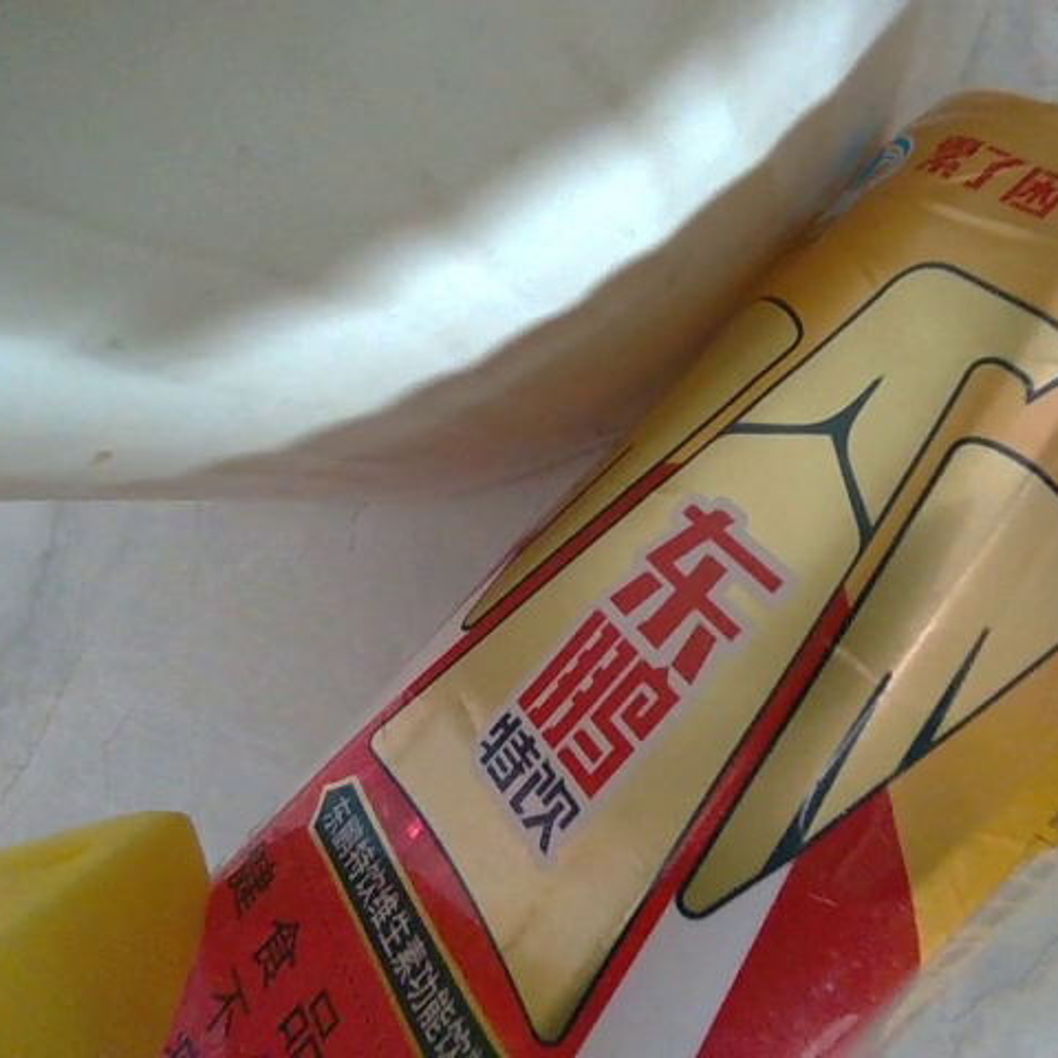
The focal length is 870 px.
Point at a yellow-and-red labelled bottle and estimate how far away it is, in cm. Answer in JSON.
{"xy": [1010, 441], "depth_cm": 7.1}
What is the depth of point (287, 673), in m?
0.158
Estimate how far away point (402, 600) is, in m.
0.153
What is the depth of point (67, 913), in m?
0.072
